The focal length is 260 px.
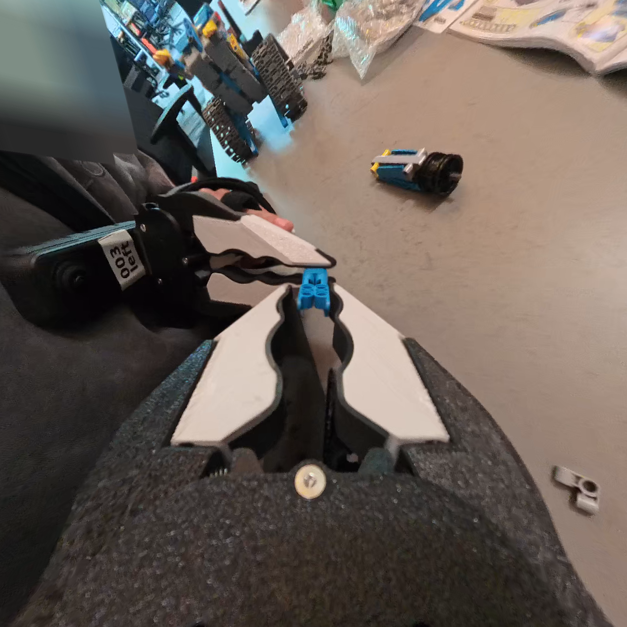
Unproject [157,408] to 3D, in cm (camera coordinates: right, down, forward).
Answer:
(-4.1, 2.5, 7.0)

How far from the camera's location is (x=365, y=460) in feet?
0.191

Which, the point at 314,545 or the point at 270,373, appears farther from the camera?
the point at 270,373

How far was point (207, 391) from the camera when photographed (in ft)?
0.245

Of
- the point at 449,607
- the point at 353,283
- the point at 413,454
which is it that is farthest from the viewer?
the point at 353,283

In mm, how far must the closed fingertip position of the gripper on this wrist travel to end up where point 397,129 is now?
250

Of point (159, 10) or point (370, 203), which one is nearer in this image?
point (370, 203)

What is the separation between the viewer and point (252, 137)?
1.592 feet

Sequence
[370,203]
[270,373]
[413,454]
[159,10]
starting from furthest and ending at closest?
[159,10], [370,203], [270,373], [413,454]

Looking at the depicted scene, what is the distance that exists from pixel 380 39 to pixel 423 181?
0.792 ft

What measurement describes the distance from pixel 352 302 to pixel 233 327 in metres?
0.051

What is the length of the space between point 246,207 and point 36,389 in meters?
0.167

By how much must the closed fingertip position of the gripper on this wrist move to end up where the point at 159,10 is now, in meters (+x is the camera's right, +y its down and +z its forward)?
(-2.481, -4.861, 4.078)

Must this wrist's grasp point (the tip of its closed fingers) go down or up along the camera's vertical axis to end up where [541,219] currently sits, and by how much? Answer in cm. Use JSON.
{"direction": "up", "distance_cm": 5.0}

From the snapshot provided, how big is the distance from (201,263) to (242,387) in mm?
159

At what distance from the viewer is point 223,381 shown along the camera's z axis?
78mm

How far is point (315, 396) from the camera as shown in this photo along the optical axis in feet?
0.701

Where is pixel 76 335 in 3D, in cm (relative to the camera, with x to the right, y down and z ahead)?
(-15.1, 1.4, 16.8)

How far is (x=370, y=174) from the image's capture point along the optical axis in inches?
11.35

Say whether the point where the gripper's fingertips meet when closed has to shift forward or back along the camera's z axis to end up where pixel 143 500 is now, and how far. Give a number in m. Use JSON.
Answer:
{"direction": "back", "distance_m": 0.100}

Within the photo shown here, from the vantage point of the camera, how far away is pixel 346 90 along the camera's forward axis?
371 mm

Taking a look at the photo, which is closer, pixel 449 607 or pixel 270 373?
pixel 449 607

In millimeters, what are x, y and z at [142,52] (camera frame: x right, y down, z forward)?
(-2684, -4092, 4122)

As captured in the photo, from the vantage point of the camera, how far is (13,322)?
14.6 centimetres

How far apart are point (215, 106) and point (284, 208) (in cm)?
23.3

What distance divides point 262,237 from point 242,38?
3.098 feet

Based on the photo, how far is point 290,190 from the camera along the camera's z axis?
36.3cm
